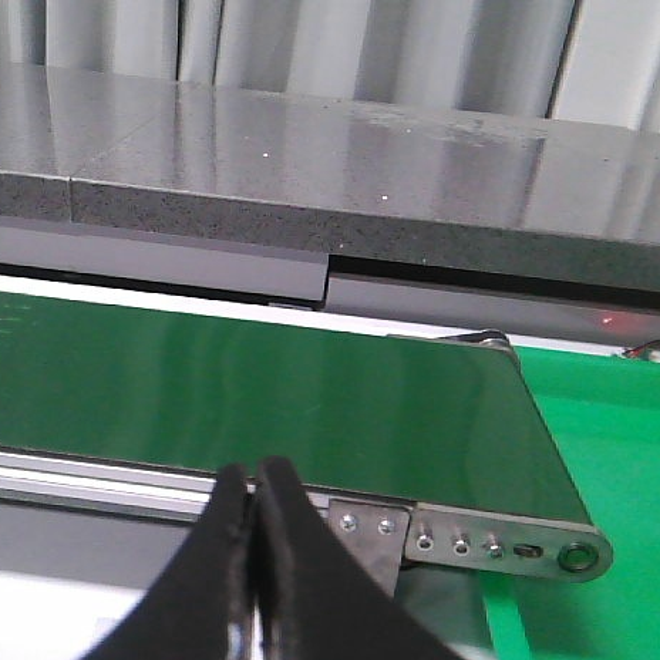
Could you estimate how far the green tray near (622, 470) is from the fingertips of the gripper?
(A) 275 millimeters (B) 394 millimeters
(B)
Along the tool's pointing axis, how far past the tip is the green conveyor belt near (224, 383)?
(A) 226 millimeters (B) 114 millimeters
(A)
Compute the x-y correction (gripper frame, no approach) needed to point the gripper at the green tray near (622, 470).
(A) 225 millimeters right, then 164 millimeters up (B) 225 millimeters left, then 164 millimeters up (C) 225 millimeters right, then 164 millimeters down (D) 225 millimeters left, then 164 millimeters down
(C)
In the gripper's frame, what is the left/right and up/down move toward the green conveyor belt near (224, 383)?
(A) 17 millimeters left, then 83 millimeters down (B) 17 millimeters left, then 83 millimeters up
(A)
